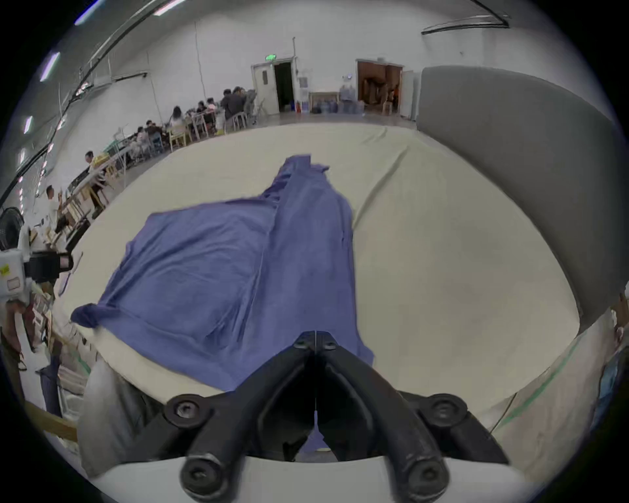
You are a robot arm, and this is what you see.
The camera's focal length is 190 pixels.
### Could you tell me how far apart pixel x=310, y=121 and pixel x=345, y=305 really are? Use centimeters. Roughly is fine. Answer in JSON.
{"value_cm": 525}

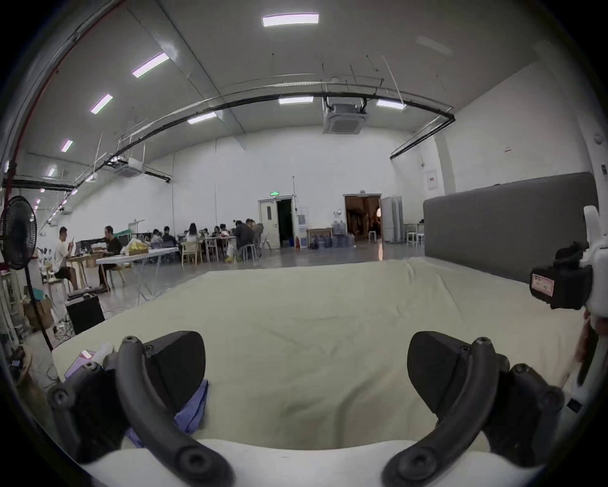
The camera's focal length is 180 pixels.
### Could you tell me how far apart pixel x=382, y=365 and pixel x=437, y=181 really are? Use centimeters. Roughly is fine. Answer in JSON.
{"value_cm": 871}

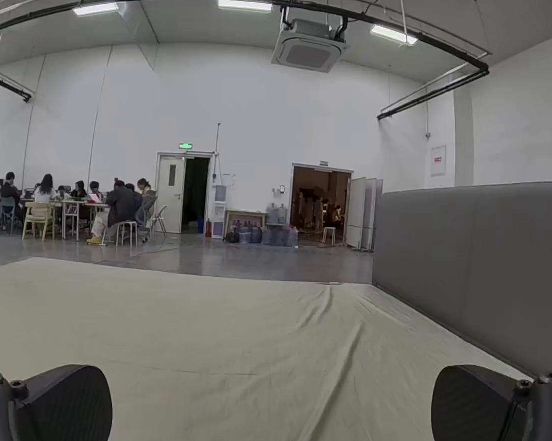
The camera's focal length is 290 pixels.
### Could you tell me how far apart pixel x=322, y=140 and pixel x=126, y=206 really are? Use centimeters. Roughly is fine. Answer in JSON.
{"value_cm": 528}

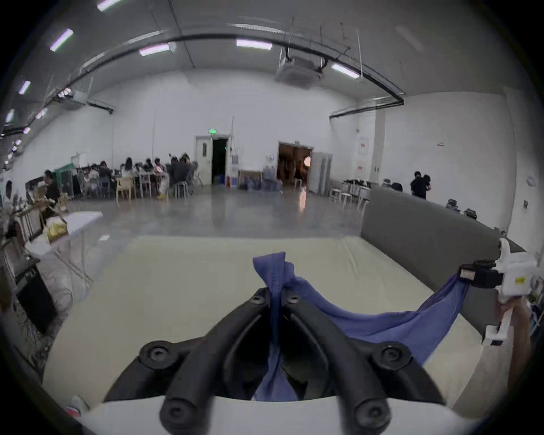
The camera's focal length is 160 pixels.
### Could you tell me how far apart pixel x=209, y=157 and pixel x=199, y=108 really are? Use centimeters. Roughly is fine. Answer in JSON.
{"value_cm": 224}

